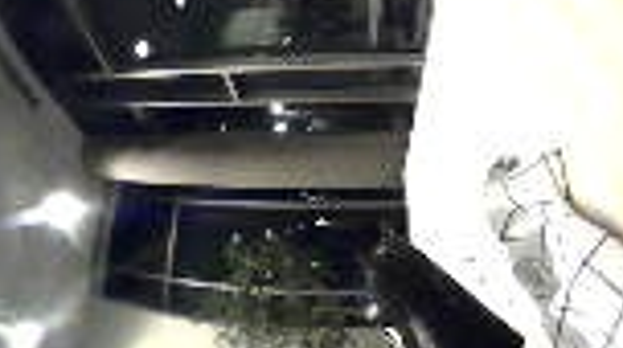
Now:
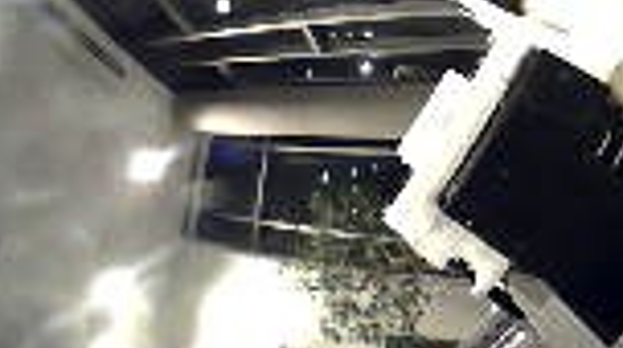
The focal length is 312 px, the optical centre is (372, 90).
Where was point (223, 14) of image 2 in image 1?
[144, 55]
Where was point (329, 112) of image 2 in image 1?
[242, 165]
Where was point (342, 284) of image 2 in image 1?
[264, 335]
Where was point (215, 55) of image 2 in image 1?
[131, 98]
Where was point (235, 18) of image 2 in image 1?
[156, 60]
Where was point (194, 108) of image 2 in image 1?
[105, 154]
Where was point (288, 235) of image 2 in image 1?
[201, 293]
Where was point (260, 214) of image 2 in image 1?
[171, 272]
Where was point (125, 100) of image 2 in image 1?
[37, 134]
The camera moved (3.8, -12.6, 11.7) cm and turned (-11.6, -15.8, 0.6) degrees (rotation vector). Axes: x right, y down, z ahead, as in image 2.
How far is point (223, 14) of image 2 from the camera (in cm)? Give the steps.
Match in image 1: (144, 55)
Lens distortion: too large to triangulate
Depth ≈ 306.1 cm
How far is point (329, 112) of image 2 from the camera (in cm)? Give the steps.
Match in image 1: (242, 165)
Lens distortion: too large to triangulate
Depth ≈ 310.2 cm
